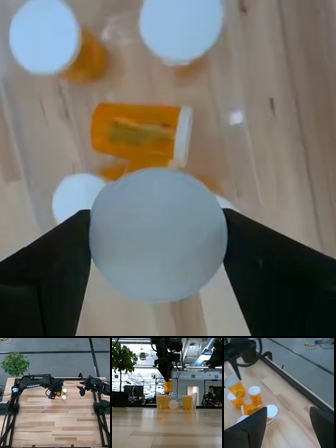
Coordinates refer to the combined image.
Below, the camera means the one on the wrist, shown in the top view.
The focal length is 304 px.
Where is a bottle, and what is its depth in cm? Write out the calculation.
Pixel: (157, 232)
Opposite edges: (147, 301), (167, 168)
Apparent span = sqrt((167 - 147)^2 + (301 - 168)^2) = 134 px
Actual span: about 4.5 cm
Depth = focal length * actual span / apparent span = 304 * 4.5 / 134 = 10.2 cm
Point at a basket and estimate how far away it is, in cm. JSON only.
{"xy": [241, 111], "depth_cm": 22.8}
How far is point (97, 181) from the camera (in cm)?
18.6
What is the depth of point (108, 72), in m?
0.244
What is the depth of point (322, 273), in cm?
6.2
